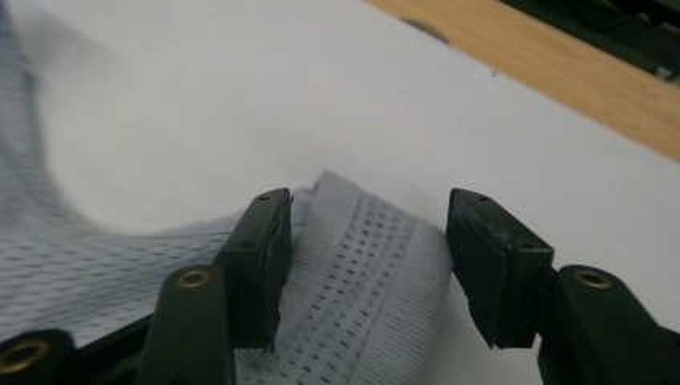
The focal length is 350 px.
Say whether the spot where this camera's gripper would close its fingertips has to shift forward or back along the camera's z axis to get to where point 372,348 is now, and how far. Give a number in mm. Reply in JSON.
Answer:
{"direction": "back", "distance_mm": 30}

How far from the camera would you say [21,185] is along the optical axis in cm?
11.0

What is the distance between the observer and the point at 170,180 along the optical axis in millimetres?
119

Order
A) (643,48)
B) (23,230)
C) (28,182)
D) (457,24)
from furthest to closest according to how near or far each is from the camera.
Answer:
(643,48) > (457,24) > (28,182) > (23,230)

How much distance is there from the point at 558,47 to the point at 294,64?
0.588 feet

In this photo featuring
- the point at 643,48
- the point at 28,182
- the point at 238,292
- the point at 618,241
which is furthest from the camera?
the point at 643,48

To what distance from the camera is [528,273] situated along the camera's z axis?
6.8 cm

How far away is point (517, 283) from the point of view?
0.226 feet

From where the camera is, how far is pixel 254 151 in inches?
5.10

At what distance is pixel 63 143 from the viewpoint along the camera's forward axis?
12.0 centimetres

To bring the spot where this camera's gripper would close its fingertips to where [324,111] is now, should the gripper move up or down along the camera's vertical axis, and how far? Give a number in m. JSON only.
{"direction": "up", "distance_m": 0.042}

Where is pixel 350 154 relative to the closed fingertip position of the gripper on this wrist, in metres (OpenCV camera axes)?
(-0.004, -0.023, 0.023)

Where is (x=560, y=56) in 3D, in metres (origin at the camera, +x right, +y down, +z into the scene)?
(0.140, -0.086, 0.217)

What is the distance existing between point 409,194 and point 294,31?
3.81 inches

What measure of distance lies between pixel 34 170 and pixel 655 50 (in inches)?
77.36

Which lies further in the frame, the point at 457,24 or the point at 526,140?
the point at 457,24

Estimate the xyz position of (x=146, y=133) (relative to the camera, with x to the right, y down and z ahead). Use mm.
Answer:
(-70, -22, 126)

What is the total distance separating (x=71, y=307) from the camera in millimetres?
82

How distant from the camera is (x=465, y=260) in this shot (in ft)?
0.286

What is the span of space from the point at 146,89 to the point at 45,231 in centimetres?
7.0

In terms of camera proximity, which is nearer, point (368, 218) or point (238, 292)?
point (238, 292)

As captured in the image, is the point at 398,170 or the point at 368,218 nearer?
the point at 368,218

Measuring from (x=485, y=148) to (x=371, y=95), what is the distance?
0.175ft

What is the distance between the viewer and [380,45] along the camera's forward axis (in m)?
0.168

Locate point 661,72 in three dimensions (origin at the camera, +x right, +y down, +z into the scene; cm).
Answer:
(122.1, -45.7, 130.9)

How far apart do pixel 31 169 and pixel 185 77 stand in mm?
62

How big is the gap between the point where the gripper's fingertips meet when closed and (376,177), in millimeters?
25
